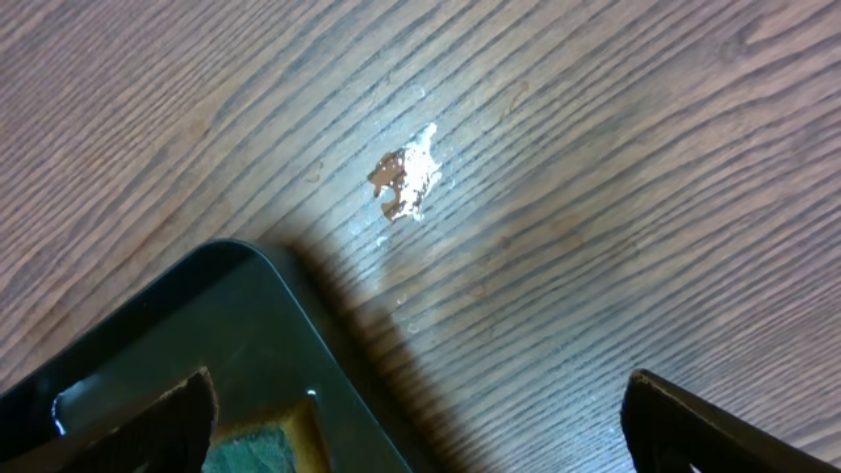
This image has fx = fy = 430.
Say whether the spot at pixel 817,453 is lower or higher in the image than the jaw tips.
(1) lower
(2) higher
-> 1
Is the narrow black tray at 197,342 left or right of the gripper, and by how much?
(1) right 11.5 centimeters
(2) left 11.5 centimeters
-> 2
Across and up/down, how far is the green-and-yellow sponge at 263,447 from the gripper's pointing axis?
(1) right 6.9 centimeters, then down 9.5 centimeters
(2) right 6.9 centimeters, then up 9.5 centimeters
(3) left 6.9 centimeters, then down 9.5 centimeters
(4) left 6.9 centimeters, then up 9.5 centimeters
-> 3
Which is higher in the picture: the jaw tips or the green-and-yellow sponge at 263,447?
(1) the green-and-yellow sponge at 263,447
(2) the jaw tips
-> 2
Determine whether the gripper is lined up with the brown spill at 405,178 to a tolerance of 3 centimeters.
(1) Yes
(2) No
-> 1
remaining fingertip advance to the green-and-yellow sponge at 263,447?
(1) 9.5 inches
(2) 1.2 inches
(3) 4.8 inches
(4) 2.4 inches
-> 4
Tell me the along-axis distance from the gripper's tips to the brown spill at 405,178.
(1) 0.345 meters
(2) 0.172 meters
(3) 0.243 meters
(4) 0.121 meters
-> 4
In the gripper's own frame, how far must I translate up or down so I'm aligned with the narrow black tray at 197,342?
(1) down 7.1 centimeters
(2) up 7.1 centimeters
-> 1
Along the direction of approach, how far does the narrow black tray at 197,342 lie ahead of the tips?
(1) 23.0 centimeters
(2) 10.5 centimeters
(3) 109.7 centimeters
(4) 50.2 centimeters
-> 2
